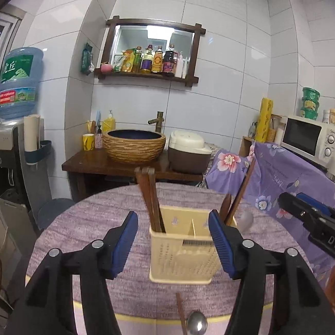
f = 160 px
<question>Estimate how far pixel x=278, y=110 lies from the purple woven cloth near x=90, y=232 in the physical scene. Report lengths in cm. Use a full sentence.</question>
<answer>The actual distance between the purple woven cloth near x=90, y=232 and pixel x=278, y=110 is close to 146.1 cm.</answer>
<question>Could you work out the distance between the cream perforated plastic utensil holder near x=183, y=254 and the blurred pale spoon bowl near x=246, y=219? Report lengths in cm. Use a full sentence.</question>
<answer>From the cream perforated plastic utensil holder near x=183, y=254 to the blurred pale spoon bowl near x=246, y=219 it is 11.0 cm.</answer>
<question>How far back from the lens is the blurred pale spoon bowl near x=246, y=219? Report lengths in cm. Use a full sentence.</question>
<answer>The photo places the blurred pale spoon bowl near x=246, y=219 at a depth of 20.0 cm.</answer>
